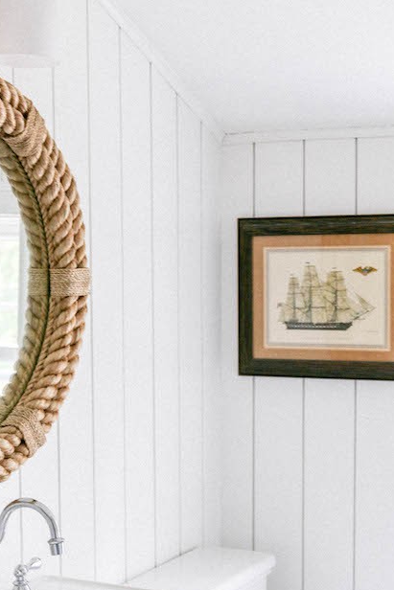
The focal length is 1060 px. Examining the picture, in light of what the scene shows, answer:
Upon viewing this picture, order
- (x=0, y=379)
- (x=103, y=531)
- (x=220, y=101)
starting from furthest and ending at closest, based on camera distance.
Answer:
1. (x=220, y=101)
2. (x=103, y=531)
3. (x=0, y=379)

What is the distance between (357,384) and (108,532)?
78cm

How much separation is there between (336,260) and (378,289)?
13cm

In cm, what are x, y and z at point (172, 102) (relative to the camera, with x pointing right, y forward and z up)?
(-6, 253, 45)

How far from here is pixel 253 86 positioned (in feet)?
8.25

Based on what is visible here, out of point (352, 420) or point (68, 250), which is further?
point (352, 420)

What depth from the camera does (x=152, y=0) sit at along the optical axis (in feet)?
7.21

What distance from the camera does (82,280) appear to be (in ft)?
6.58

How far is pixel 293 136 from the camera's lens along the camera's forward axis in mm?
2709

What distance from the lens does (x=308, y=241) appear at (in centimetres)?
269

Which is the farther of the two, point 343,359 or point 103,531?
point 343,359

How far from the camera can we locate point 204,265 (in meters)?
2.71

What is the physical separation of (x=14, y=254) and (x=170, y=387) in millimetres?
722

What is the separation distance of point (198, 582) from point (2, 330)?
0.81 metres

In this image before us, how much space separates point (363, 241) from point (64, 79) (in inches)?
35.5

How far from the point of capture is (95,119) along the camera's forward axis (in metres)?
2.20

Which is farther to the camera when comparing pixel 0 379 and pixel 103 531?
pixel 103 531

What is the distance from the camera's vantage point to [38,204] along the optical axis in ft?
6.40

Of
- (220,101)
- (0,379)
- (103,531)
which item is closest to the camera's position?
(0,379)

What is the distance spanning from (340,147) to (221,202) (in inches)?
13.7

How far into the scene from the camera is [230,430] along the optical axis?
281 centimetres

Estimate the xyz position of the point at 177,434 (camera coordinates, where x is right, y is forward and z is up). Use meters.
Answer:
(-0.05, 2.56, -0.34)

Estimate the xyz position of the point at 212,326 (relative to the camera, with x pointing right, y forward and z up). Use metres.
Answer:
(0.04, 2.76, -0.08)
